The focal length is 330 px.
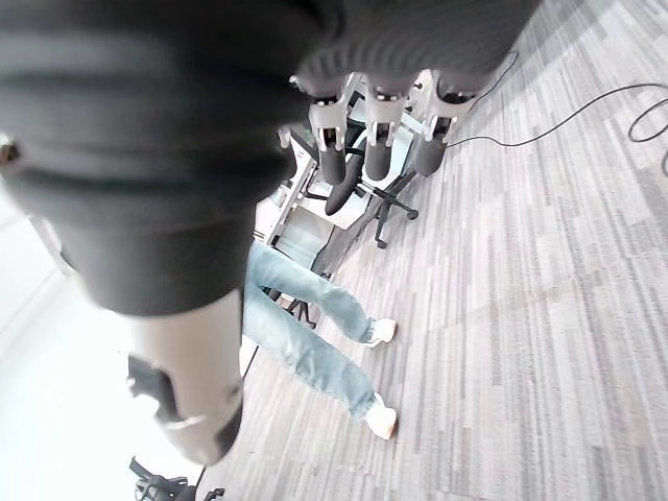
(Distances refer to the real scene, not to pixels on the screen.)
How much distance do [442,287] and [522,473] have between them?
3.049ft

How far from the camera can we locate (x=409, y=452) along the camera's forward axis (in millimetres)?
1230

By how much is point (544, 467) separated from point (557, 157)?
1.227m

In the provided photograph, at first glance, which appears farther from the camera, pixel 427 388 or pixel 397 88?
pixel 427 388

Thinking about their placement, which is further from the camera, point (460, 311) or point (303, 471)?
point (303, 471)

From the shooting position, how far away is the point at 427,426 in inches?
48.36

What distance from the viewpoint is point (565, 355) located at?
0.900 metres

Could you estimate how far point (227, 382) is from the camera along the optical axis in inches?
3.78

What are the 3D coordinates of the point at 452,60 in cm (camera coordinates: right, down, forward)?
(3.2, -4.9, 8.0)

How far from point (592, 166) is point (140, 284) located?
5.158ft

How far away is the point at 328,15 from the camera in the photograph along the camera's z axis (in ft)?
0.220

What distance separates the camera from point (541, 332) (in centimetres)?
101.1

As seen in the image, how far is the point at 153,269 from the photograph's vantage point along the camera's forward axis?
0.068 m

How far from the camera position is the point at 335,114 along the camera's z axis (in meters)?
0.141

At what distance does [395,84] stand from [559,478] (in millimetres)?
993

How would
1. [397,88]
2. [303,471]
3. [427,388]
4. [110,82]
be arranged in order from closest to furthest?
[110,82] → [397,88] → [427,388] → [303,471]

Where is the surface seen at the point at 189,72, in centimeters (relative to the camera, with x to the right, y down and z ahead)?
(-2.0, -3.1, 5.2)
